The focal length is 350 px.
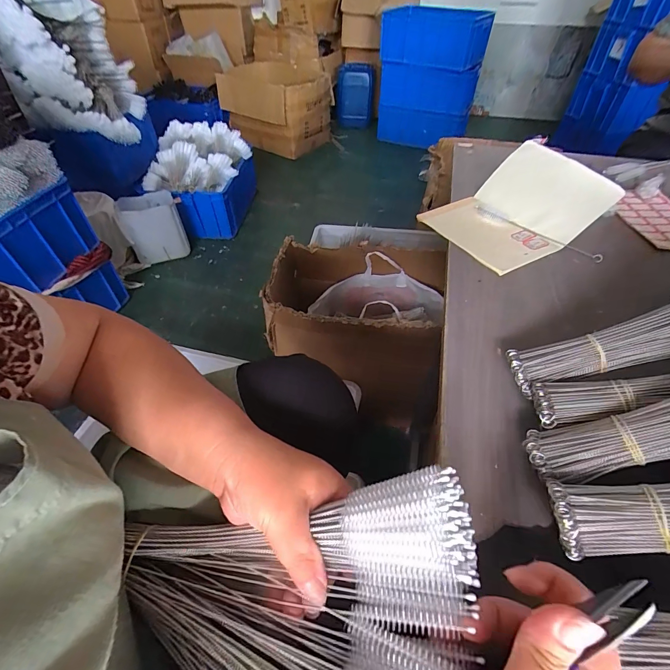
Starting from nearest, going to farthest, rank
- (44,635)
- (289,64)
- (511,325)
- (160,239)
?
(44,635)
(511,325)
(160,239)
(289,64)

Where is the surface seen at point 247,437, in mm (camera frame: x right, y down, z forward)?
(-64, 75, 259)

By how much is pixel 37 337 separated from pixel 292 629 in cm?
26.6

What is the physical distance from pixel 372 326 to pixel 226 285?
0.977 metres

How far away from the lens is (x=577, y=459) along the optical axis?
0.267 metres

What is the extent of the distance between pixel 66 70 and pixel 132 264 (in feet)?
2.236

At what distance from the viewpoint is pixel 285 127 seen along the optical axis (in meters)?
2.091

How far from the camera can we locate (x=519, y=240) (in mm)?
548

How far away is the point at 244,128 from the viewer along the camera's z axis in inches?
91.35

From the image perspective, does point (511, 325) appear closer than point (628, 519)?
No

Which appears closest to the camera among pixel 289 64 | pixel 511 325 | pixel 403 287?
pixel 511 325

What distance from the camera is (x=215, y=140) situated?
5.535ft

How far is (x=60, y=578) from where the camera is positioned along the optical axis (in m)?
0.168

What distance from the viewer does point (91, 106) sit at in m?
1.294

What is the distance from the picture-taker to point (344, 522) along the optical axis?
0.217 metres

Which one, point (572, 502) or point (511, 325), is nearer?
point (572, 502)

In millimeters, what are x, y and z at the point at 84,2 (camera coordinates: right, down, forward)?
(-843, -1122, 1189)

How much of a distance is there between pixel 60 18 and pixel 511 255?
1.735 meters

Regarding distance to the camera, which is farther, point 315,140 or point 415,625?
point 315,140

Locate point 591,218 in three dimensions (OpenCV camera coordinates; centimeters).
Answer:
(38.3, -17.3, 52.7)

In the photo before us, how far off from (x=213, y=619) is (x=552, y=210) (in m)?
0.664

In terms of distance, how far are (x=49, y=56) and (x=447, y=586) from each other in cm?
178.7

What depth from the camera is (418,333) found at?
2.439 ft
